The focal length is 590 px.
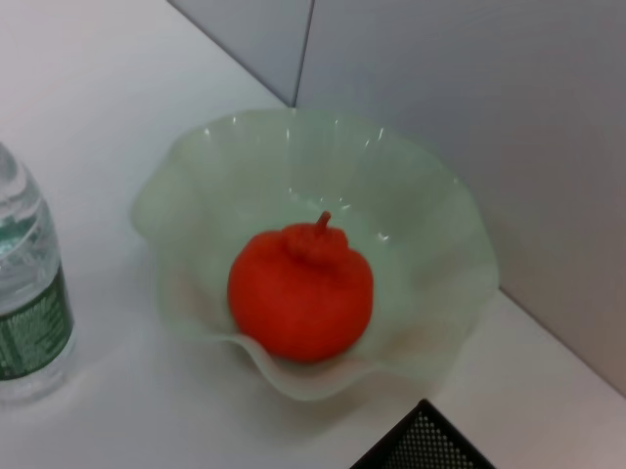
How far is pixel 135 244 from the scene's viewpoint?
1.279 feet

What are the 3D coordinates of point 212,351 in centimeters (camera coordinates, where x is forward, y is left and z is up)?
(34.9, 6.3, -6.8)

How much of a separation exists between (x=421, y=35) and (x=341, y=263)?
0.537ft

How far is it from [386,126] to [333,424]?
0.22 meters

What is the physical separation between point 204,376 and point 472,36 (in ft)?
0.83

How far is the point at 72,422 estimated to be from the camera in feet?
1.01

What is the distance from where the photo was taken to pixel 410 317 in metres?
0.38

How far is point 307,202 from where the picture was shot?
43.6cm

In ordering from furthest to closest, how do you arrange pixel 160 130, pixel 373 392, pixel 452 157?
pixel 160 130, pixel 452 157, pixel 373 392

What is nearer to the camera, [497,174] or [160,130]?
[497,174]

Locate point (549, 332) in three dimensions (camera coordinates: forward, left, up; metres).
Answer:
(0.408, -0.157, -0.066)

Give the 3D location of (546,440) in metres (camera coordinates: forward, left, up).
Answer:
(0.351, -0.133, -0.120)

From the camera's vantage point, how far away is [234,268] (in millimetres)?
339

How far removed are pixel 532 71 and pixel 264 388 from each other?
23.5cm

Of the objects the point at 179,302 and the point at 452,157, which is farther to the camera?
the point at 452,157

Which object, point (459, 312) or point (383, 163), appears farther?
point (383, 163)

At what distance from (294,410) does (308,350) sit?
0.04 meters

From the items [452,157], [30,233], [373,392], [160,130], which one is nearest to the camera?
[30,233]

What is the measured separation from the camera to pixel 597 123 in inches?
12.72

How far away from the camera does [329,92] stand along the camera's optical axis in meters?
0.47

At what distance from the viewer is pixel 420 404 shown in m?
0.23

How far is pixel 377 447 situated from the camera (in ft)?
0.70

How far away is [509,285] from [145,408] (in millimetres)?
253
